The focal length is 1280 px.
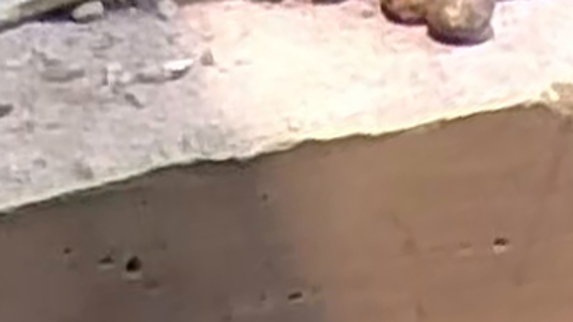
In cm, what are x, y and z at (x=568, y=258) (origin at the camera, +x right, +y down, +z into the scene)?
(10.5, 3.6, 47.8)

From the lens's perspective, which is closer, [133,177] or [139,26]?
[133,177]

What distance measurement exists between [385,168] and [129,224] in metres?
0.086

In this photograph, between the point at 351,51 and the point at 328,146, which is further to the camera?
the point at 351,51

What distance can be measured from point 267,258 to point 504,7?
0.465 ft

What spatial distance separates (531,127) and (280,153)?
0.091 m

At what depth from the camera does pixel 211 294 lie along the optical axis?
42.8 centimetres

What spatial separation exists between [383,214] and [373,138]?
32mm

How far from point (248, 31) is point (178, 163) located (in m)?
0.099

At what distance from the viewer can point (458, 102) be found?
0.435 m

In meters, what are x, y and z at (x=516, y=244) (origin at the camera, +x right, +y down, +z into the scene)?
(0.083, 0.030, 0.466)

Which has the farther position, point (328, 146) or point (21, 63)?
point (21, 63)

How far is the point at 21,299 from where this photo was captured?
15.86 inches

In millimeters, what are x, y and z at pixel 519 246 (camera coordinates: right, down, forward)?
(85, 31, 466)

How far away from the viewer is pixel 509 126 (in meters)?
0.434

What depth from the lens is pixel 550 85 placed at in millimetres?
443

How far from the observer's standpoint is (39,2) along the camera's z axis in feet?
1.585

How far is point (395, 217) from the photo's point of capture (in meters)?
0.439

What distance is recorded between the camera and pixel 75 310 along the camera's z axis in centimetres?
41.3

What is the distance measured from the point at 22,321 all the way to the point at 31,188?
0.153ft

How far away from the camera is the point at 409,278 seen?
1.498 ft
